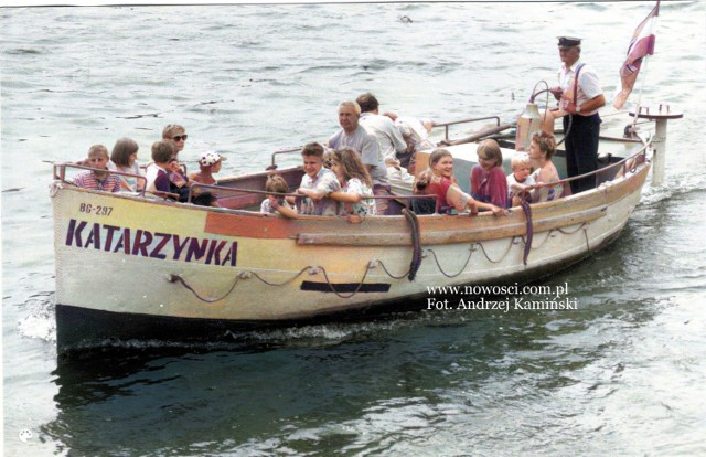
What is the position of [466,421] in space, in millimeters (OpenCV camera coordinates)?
(1002, 1706, 9250)

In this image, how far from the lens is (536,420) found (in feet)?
30.5

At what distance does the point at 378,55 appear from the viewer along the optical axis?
81.8 feet

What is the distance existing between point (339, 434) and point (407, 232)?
8.13 feet

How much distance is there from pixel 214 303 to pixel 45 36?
53.6 feet

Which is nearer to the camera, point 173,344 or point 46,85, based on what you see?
point 173,344

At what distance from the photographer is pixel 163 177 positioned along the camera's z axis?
998cm

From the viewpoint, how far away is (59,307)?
9711mm

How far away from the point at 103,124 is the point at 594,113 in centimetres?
1036

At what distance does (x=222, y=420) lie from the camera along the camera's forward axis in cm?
912

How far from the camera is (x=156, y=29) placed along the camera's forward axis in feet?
84.6

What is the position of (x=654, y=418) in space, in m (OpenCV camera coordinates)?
(2.74, 1.73, 9.47)

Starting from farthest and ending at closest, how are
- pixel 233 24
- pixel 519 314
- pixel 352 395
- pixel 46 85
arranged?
pixel 233 24 → pixel 46 85 → pixel 519 314 → pixel 352 395

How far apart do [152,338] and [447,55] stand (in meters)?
16.8

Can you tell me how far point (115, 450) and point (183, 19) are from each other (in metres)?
19.8

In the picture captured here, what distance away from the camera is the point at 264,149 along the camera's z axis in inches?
726

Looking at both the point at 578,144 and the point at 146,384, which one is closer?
the point at 146,384

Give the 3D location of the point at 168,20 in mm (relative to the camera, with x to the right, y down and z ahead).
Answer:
(-4717, -5308, 26641)

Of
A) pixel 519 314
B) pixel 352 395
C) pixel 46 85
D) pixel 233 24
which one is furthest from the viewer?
pixel 233 24

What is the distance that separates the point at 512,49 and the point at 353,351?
17.4 metres

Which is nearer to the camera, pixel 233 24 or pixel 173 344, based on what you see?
pixel 173 344

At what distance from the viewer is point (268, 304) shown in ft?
33.7

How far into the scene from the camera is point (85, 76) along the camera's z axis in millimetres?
22312
